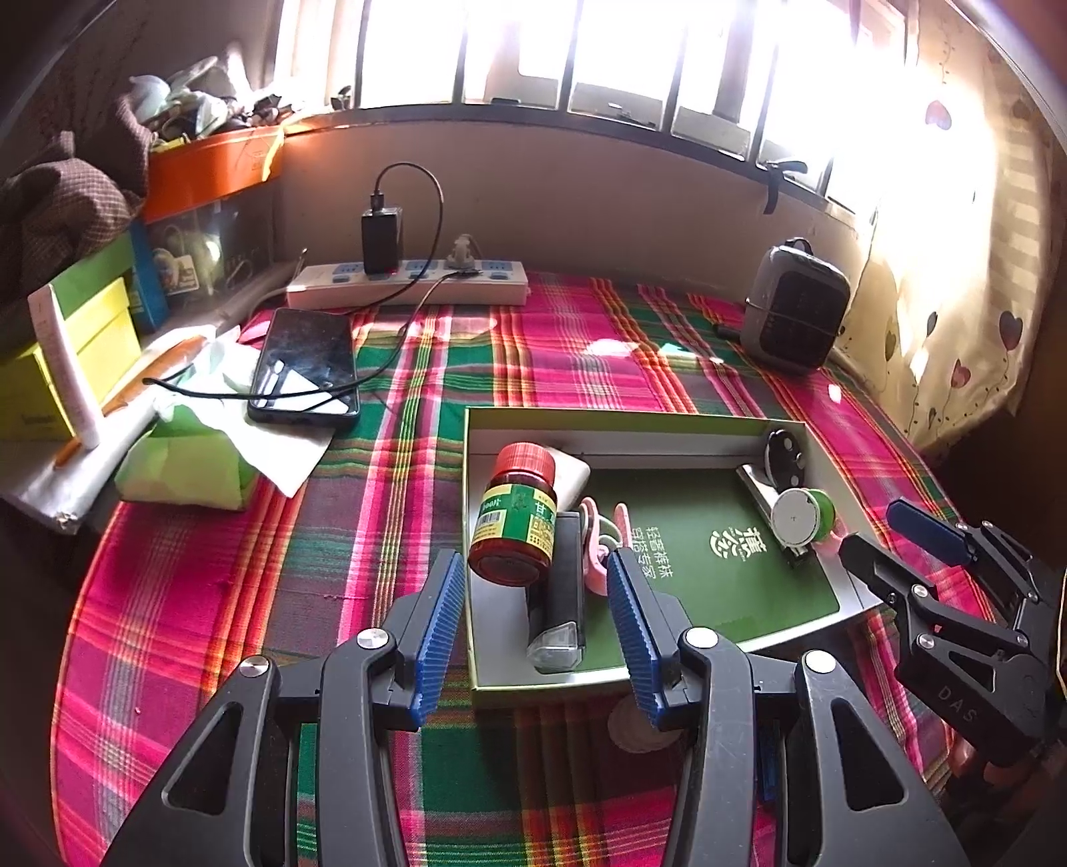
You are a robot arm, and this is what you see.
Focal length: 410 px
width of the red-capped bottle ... 1.2 inches.
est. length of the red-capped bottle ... 2.4 inches.
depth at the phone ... 10.4 inches.
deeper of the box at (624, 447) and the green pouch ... The box.
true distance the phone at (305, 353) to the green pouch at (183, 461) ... 5.3 inches.
